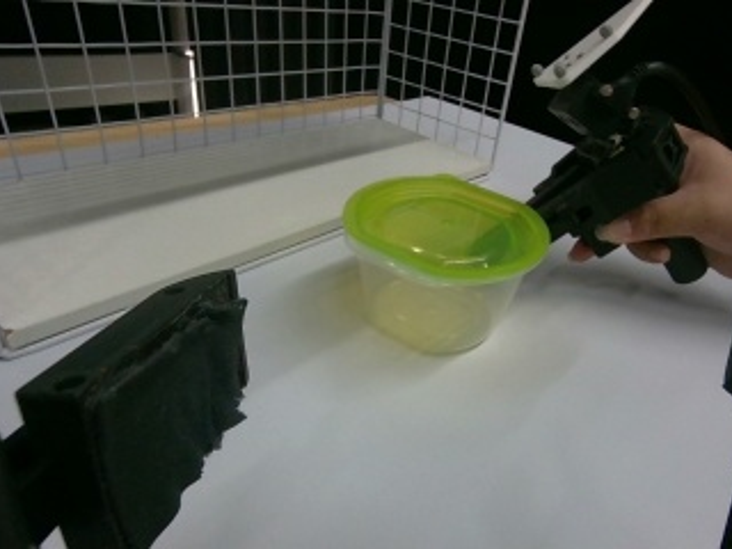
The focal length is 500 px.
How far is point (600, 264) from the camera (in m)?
0.378
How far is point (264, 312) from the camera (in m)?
0.269
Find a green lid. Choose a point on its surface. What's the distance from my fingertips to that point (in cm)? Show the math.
Where the fingertips would meet: at (481, 307), depth ≈ 11.4 cm
Green lid: at (447, 229), depth ≈ 28.7 cm
Forward = object depth - fingertip depth = 28.7 - 11.4 = 17.3 cm
Right of the fingertips ≈ -0.5 cm
Down from the fingertips ≈ -3.3 cm
Distance = √(forward² + right² + down²) = √(17.3² + (-0.5)² + (-3.3)²) = 17.6 cm
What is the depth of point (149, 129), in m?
0.459
